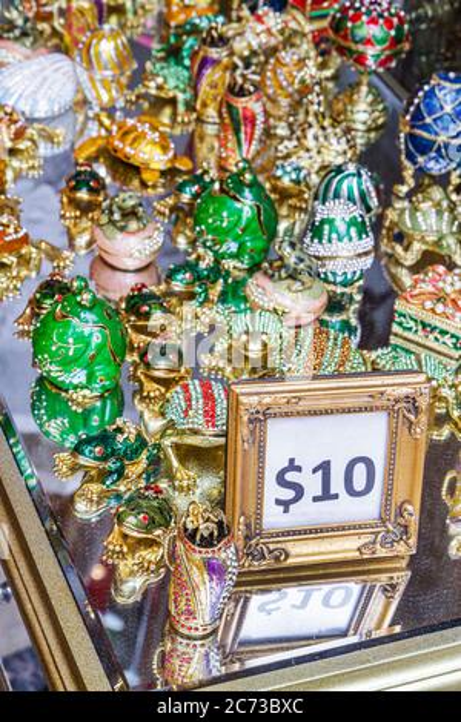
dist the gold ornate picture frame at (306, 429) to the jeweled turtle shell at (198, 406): 4.7 inches
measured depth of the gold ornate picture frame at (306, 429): 33.5 inches
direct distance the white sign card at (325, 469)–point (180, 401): 5.1 inches
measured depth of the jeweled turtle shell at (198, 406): 37.9 inches
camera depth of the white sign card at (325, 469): 33.8 inches
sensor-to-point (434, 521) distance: 36.0 inches
